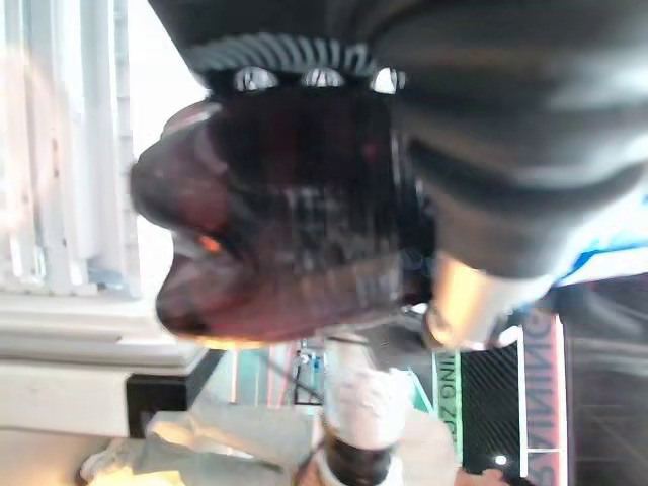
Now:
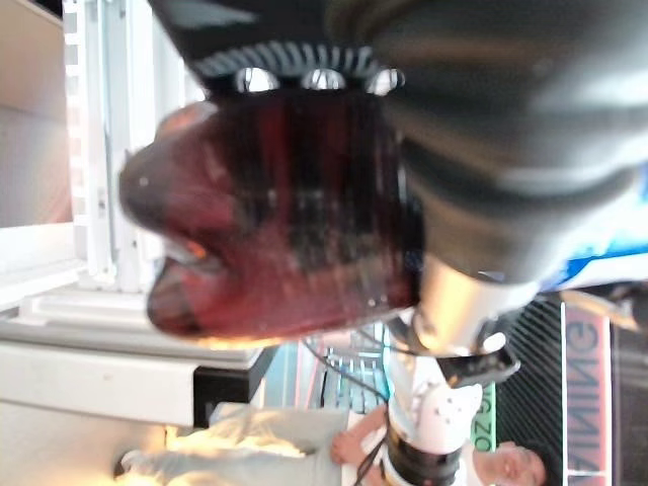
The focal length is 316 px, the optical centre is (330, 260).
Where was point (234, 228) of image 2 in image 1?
moved
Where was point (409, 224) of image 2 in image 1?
moved
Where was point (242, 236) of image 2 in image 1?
moved
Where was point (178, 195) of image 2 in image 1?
moved
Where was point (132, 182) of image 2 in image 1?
moved
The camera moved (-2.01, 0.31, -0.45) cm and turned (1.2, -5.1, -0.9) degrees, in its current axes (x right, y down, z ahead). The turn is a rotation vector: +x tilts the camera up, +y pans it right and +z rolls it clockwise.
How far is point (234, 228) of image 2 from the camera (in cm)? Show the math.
Match in image 1: it moved, so can't triangulate
Estimated depth ≈ 8.0 cm
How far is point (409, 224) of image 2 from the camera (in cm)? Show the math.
Match in image 1: it moved, so can't triangulate
Estimated depth ≈ 8.4 cm
